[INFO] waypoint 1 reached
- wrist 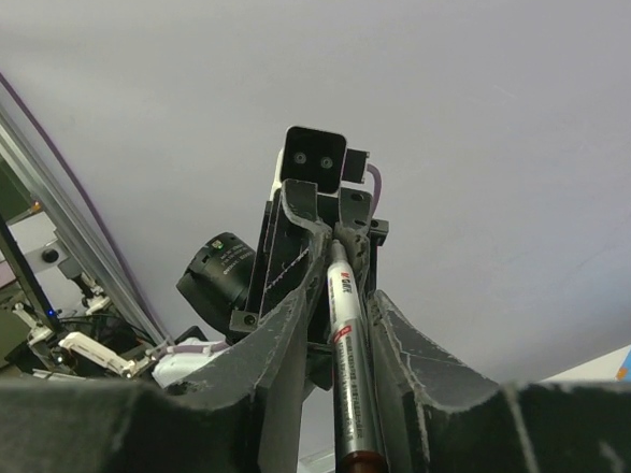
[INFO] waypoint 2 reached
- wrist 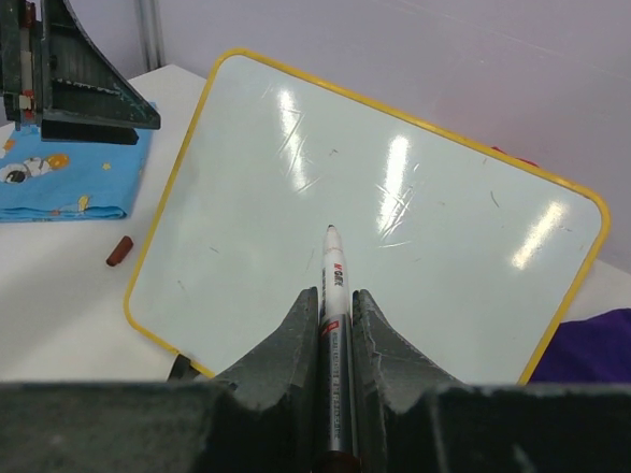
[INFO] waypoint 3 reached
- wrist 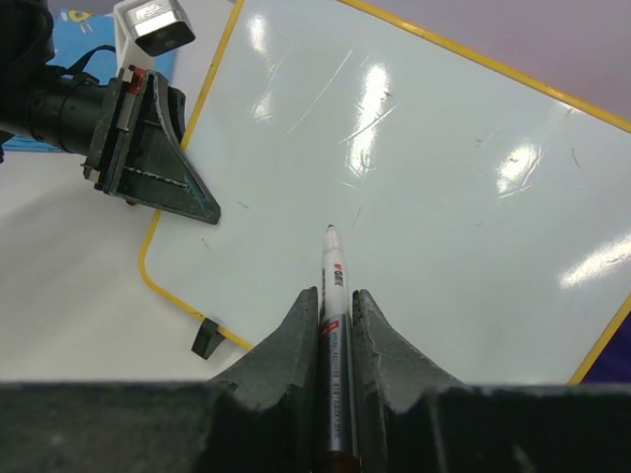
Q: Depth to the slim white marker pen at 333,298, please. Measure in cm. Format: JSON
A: {"result_cm": 14.1}
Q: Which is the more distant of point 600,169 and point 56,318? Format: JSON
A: {"result": "point 56,318"}
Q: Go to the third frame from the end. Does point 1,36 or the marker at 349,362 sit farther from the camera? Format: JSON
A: {"result": "point 1,36"}
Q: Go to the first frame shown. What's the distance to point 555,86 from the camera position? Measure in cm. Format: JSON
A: {"result_cm": 66.0}
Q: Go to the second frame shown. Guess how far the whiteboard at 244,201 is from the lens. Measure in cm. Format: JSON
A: {"result_cm": 40.7}
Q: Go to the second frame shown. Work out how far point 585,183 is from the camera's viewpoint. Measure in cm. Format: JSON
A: {"result_cm": 62.1}
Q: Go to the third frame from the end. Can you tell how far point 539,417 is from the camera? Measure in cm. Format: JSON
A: {"result_cm": 3.2}
